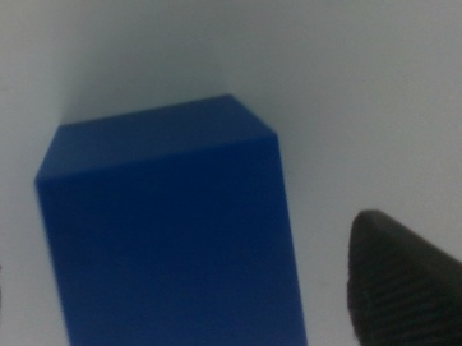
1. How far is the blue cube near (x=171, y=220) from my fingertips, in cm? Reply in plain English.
Around 2.1 centimetres, I'd say.
